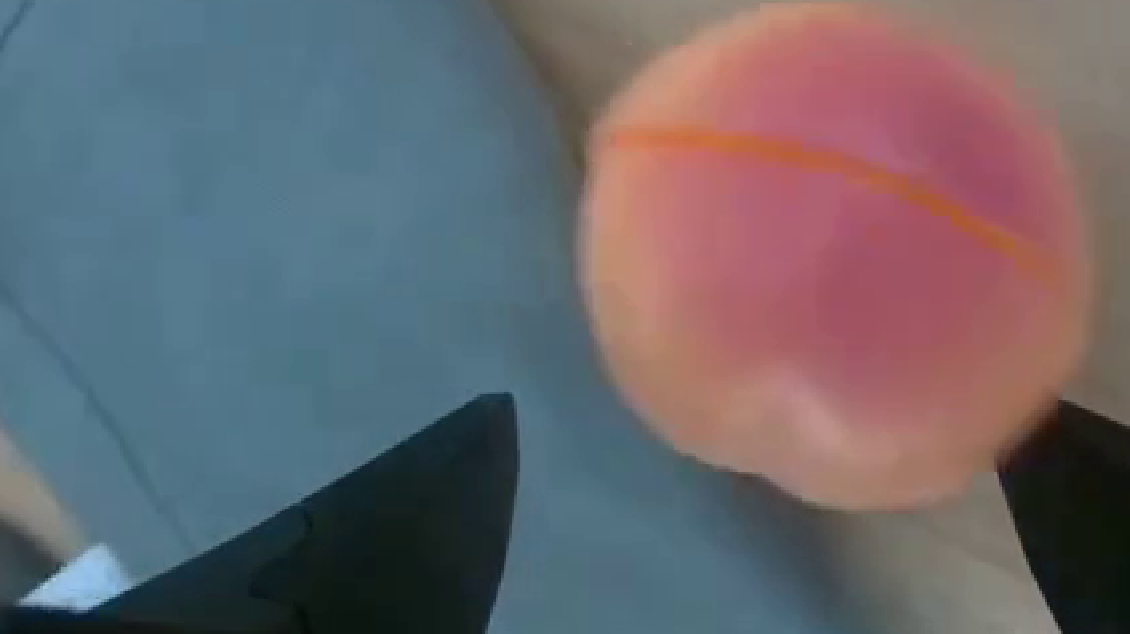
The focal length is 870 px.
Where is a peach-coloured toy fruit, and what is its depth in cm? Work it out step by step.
Pixel: (838, 259)
Opposite edges: (582, 257), (1086, 257)
Size in the image = 1086 − 582 = 504 px
Physical size ≈ 5.3 cm
Depth = focal length × physical size ÷ size in the image = 870 × 5.3 ÷ 504 = 9.1 cm
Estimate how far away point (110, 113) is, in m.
0.119
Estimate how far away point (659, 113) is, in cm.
9.0
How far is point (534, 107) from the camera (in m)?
0.109
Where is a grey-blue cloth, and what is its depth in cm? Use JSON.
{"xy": [198, 174], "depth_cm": 11.9}
